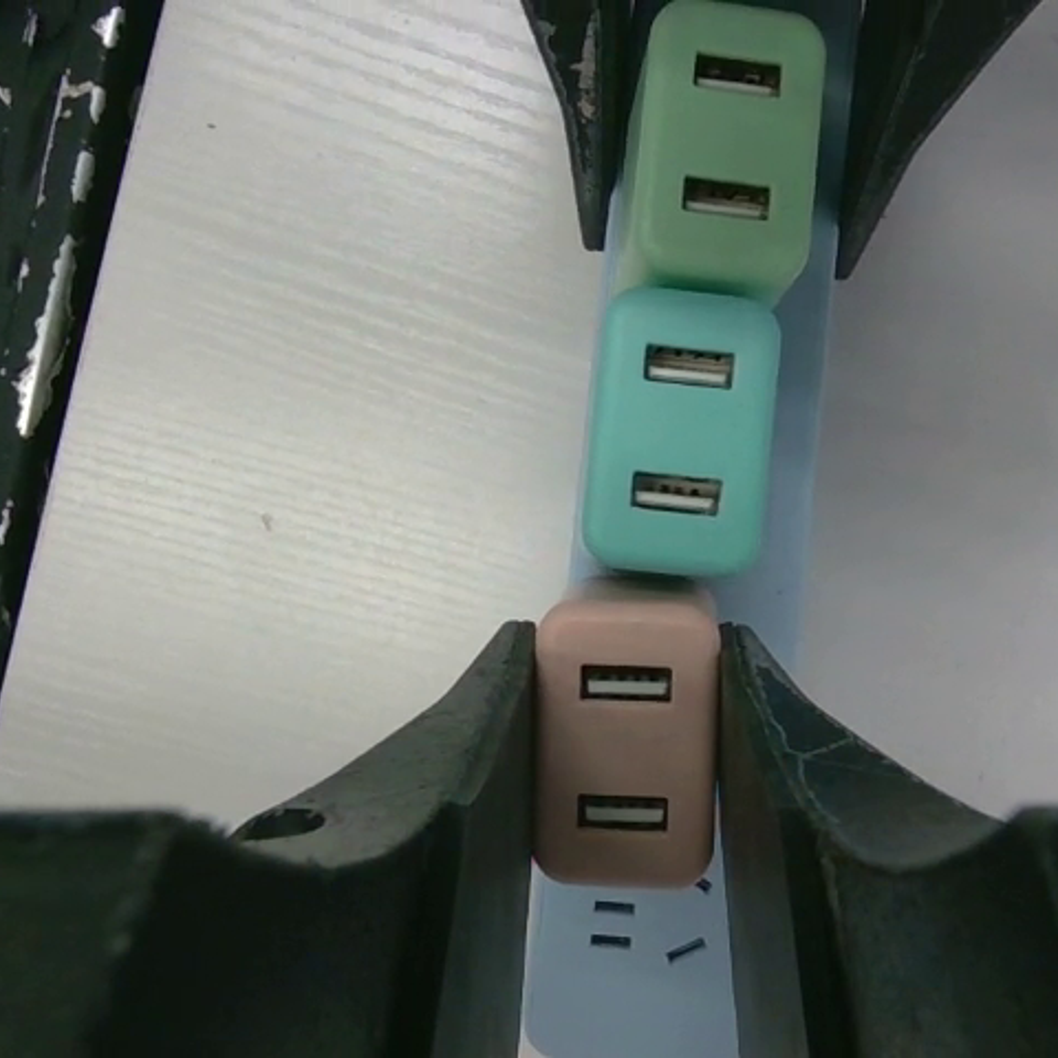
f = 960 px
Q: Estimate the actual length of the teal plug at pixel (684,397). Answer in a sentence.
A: Based on the photo, the length of the teal plug at pixel (684,397) is estimated at 4 centimeters.
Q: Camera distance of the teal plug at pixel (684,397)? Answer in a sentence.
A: The camera is separated from the teal plug at pixel (684,397) by 13 centimeters.
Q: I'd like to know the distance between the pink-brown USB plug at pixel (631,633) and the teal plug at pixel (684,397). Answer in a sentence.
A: A straight line from the pink-brown USB plug at pixel (631,633) to the teal plug at pixel (684,397) would be 3 centimeters long.
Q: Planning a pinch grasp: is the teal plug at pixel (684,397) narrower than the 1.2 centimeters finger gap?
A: No
